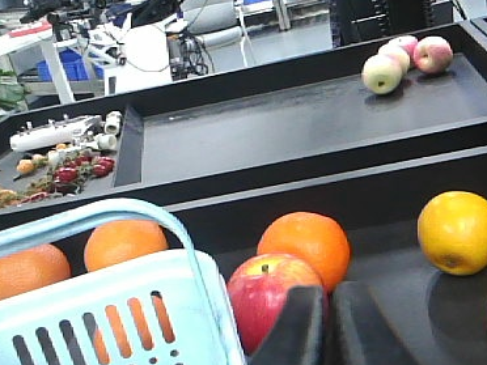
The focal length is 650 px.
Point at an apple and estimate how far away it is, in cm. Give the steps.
Location: (432, 54)
Edges: (413, 54), (452, 54)
Span in the image = 452 - 413 = 39 px
True span ~ 8.2 cm
Depth = focal length * true span / span in the image = 650 * 8.2 / 39 = 136.7 cm
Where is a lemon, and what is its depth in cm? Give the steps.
Location: (458, 224)
Edges: (460, 191), (460, 275)
Span in the image = 275 - 191 = 84 px
True span ~ 8.2 cm
Depth = focal length * true span / span in the image = 650 * 8.2 / 84 = 63.5 cm
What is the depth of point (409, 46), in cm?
143.9
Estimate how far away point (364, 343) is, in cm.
9.4
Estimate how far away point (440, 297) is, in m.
0.631
